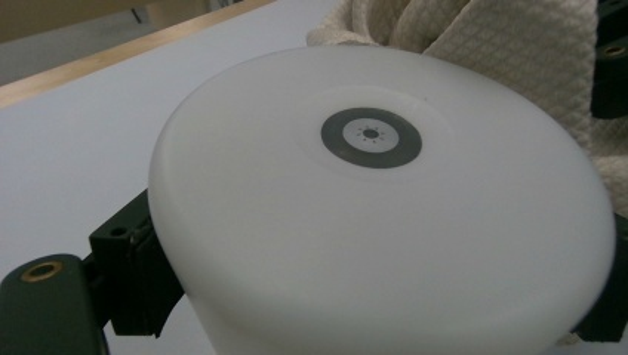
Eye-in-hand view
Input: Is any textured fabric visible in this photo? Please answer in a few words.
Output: Yes, there is.
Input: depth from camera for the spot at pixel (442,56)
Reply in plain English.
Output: The camera is 102 millimeters from the spot at pixel (442,56).
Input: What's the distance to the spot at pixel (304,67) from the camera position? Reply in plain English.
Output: I'd say 91 millimeters.
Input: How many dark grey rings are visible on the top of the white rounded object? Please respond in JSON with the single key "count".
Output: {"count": 1}
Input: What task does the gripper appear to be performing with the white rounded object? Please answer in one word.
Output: Grasping
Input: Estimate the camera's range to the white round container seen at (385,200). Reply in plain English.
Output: Somewhere near 60 millimeters.
